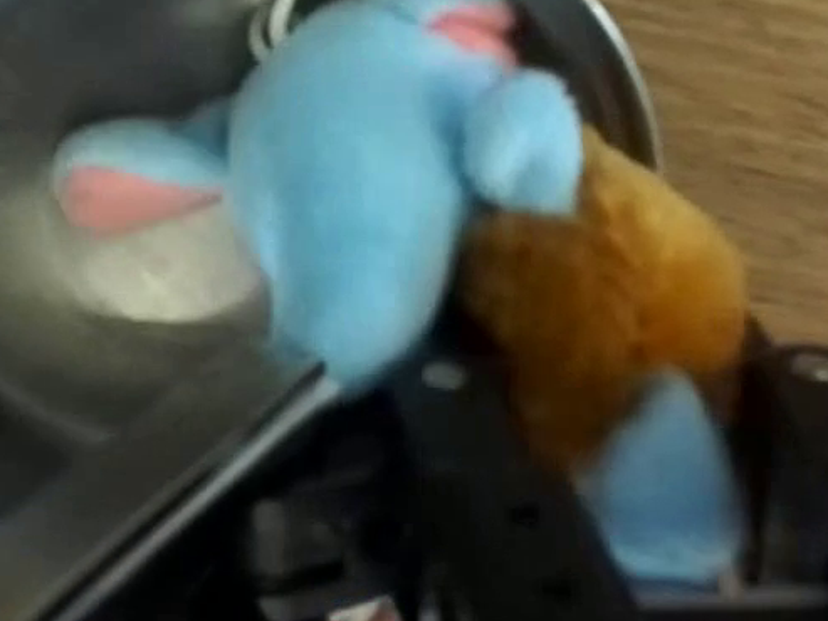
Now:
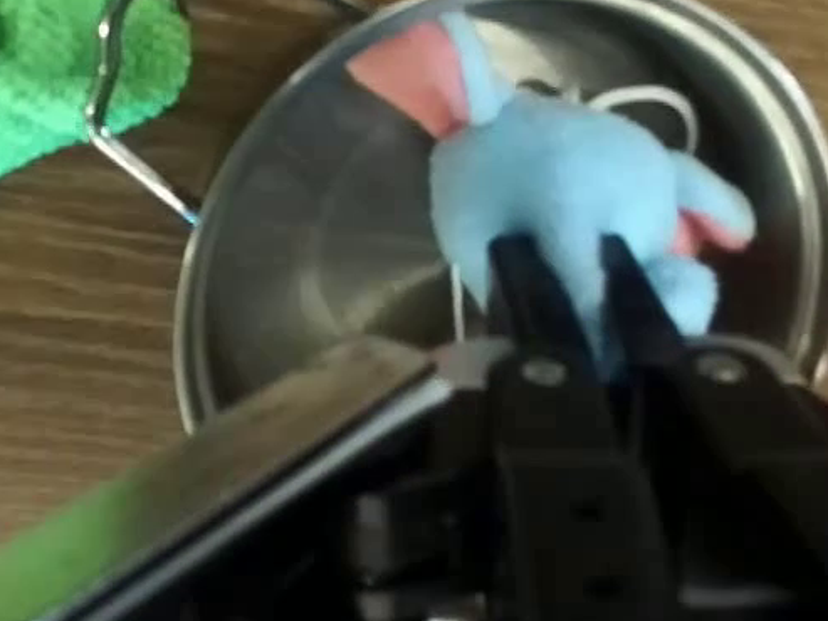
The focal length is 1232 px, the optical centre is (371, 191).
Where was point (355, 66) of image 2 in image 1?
moved
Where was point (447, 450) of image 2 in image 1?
on the gripper
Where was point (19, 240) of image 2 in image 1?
out of view
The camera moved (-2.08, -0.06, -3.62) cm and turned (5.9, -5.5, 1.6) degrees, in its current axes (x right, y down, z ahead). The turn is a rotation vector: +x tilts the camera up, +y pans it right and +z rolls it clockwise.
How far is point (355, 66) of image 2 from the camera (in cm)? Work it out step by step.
Same point in image 1: it moved, so can't triangulate
Depth by eye ≈ 19.1 cm
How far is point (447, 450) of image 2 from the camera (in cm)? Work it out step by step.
Same point in image 1: it moves with the camera, so can't triangulate
Depth by eye ≈ 12.0 cm
